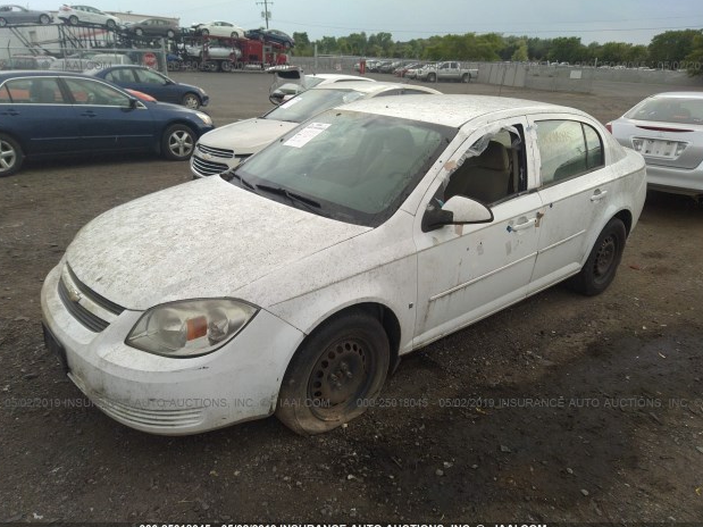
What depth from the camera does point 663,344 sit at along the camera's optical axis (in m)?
3.83

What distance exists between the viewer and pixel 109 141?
8342mm

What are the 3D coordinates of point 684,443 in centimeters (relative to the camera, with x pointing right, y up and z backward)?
(181, -98, -281)

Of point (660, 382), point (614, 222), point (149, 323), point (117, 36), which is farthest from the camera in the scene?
point (117, 36)

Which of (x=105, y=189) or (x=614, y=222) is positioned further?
(x=105, y=189)

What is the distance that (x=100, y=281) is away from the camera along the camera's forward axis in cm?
242

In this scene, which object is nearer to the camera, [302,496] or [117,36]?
[302,496]

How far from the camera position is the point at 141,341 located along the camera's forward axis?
2.21 meters

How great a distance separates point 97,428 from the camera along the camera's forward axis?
2.64m

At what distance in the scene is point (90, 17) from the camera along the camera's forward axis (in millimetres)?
32599

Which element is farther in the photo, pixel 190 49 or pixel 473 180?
pixel 190 49

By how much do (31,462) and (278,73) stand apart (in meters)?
17.7

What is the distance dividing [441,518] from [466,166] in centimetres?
204

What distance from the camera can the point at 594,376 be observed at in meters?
3.38

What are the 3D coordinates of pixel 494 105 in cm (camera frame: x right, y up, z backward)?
(98, 109, -355)

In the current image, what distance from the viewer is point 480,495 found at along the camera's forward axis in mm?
2378

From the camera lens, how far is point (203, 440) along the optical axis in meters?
2.60

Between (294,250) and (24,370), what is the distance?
1.94m

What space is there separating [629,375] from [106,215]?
11.5ft

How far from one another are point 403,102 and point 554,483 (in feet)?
8.58

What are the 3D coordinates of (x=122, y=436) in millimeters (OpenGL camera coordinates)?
(-1159, -875, -2593)

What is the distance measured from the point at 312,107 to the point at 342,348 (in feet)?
18.6

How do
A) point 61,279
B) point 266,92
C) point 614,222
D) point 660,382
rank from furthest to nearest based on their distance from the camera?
point 266,92
point 614,222
point 660,382
point 61,279
